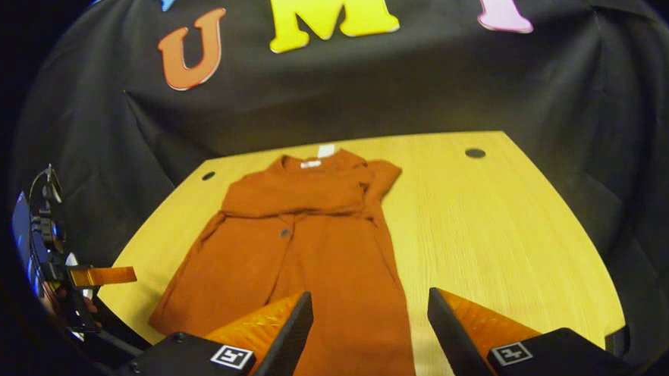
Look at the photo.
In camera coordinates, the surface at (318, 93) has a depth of 0.663 meters.
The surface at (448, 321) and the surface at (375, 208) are 0.354 meters apart.
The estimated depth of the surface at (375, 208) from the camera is 0.448 meters.
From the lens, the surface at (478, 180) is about 0.462 meters away.
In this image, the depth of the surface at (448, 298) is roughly 0.116 meters.
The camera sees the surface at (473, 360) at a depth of 0.061 meters.
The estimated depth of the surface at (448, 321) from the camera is 0.097 meters.
